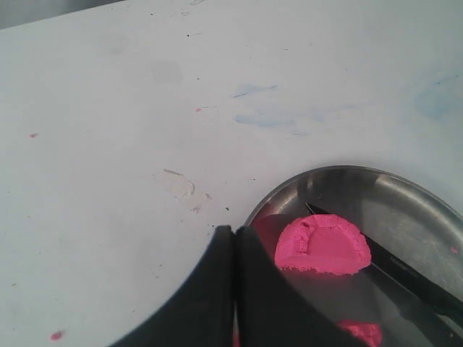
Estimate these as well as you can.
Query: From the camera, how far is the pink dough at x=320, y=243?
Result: 27.5 centimetres
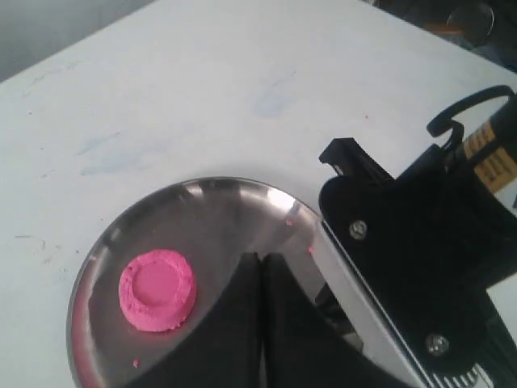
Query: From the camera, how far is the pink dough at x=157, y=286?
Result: 35.0 centimetres
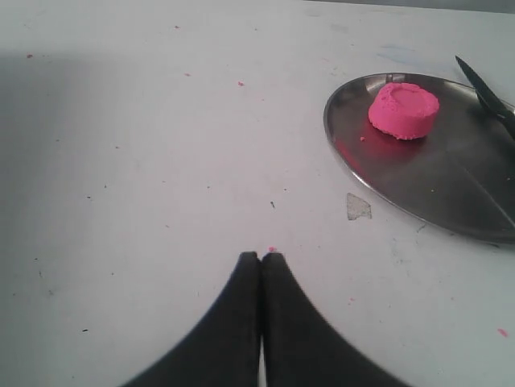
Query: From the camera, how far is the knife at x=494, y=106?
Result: 47.1 centimetres
